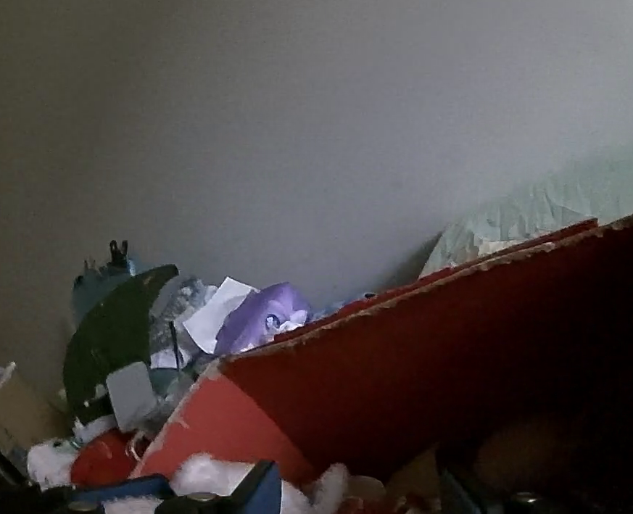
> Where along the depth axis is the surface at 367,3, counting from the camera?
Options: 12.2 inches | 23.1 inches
23.1 inches
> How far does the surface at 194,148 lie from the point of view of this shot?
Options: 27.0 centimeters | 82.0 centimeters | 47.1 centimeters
82.0 centimeters
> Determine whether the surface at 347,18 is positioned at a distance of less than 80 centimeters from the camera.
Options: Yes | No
Yes
